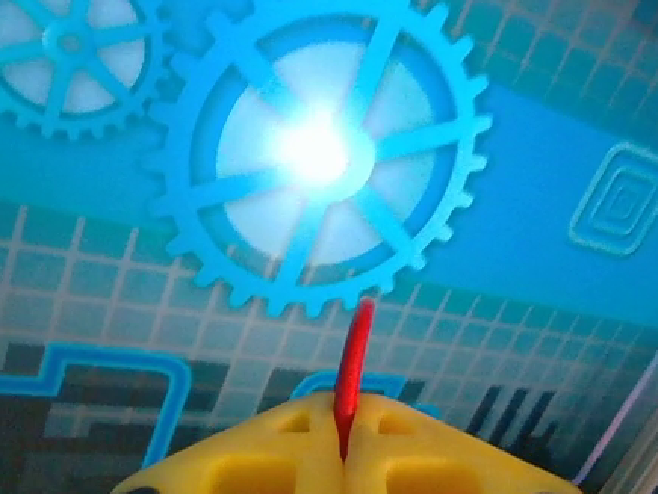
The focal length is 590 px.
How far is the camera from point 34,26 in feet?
1.141

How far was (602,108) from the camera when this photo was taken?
1.750 feet

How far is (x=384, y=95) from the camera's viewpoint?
0.453 meters

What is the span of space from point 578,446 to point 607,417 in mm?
53

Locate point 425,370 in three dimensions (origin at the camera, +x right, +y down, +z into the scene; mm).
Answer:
(100, 127, 612)

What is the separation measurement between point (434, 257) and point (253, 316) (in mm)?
175

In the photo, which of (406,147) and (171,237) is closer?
(171,237)

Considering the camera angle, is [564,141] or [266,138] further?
[564,141]

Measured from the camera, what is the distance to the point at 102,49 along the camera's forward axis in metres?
0.367

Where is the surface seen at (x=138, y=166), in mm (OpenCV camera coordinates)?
(-133, -56, 411)

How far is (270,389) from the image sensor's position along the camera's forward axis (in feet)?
1.795

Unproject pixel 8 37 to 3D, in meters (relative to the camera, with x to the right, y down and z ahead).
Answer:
(-0.192, -0.126, 0.345)

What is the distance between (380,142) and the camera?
0.471m

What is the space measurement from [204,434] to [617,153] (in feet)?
1.554

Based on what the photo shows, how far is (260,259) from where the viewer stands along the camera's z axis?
1.578 ft

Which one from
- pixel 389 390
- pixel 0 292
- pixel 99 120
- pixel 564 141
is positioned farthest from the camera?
pixel 389 390

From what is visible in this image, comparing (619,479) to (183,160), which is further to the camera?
(619,479)

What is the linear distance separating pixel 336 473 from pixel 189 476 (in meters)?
0.017

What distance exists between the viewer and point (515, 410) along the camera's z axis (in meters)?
0.696

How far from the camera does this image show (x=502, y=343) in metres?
0.634

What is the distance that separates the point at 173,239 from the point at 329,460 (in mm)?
393

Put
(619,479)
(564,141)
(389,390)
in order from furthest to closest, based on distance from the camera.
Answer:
1. (619,479)
2. (389,390)
3. (564,141)

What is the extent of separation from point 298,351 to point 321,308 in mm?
46
